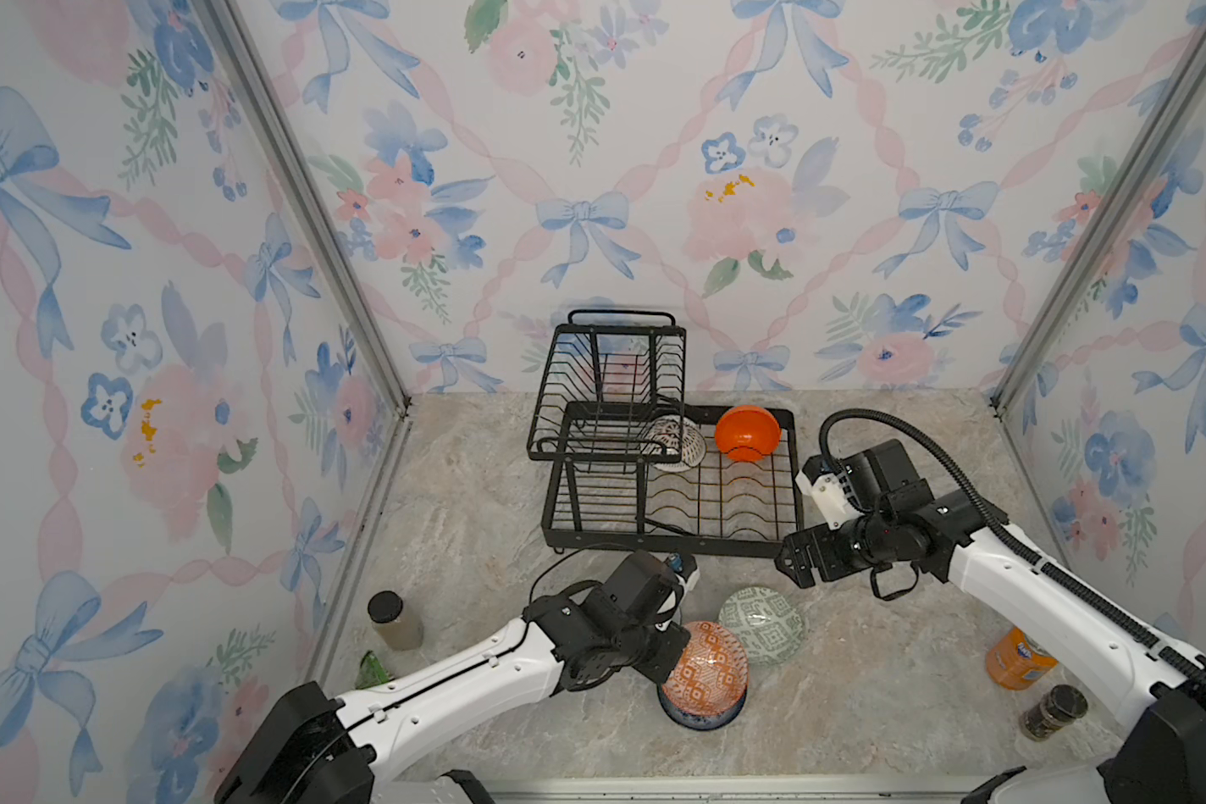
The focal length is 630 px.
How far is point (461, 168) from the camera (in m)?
0.921
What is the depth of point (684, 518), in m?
1.045
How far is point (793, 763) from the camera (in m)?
0.818
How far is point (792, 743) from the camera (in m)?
0.836
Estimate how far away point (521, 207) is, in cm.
97.2
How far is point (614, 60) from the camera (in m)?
0.827
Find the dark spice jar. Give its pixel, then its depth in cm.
(1048, 716), 78.6 cm
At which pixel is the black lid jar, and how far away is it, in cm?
(386, 612), 84.4 cm
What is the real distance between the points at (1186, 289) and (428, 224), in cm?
107.9
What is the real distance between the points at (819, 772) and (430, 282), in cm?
95.7
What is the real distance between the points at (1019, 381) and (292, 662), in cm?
132.4
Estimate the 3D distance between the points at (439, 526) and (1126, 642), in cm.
92.2
